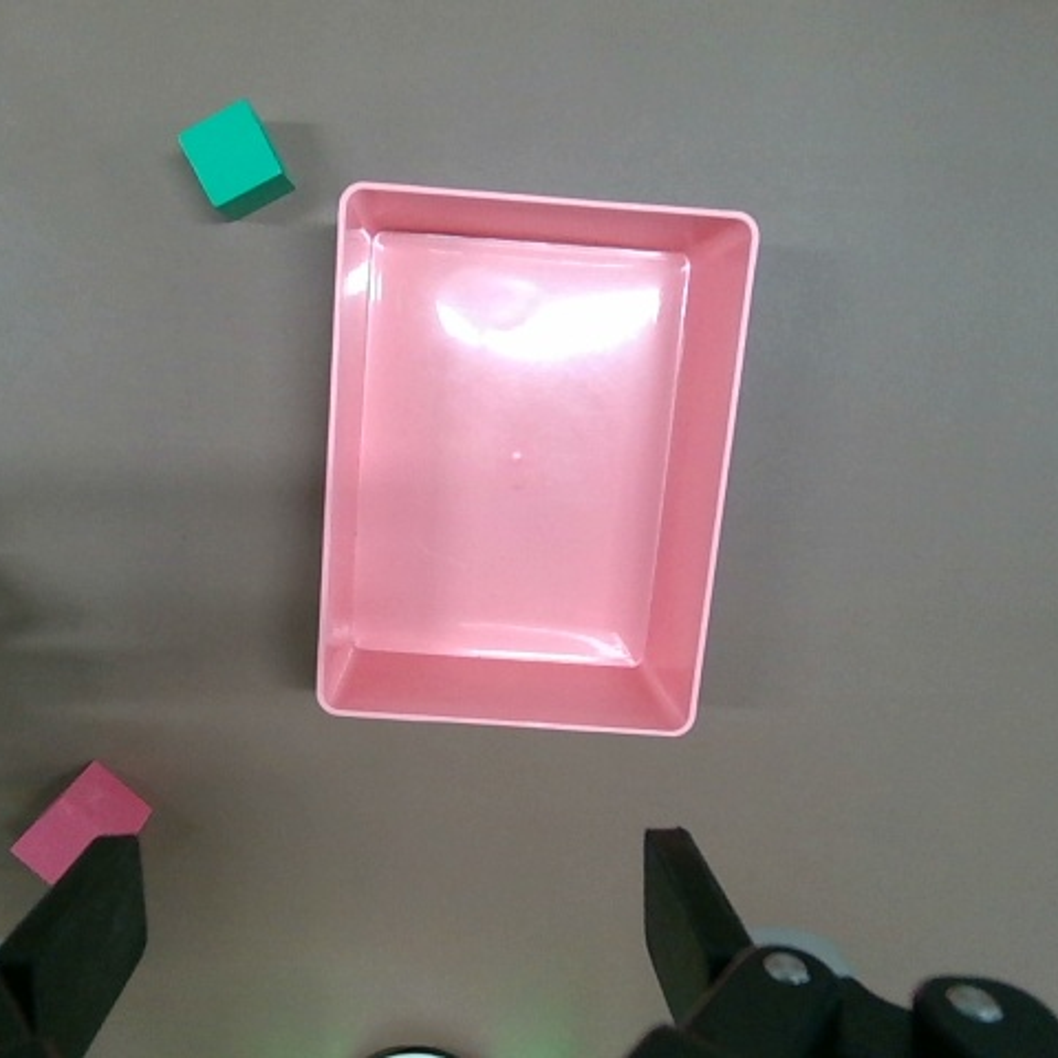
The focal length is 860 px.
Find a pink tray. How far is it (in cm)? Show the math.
Pixel: (514, 704)
Opposite edges: (508, 725), (550, 200)
Span in the image = sqrt((550 - 508)^2 + (725 - 200)^2) = 527 px
Actual span ≈ 32.5 cm
Depth = focal length * actual span / span in the image = 860 * 32.5 / 527 = 53.0 cm
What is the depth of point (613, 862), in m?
0.672
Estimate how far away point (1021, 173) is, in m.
0.572
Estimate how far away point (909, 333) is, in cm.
59.2
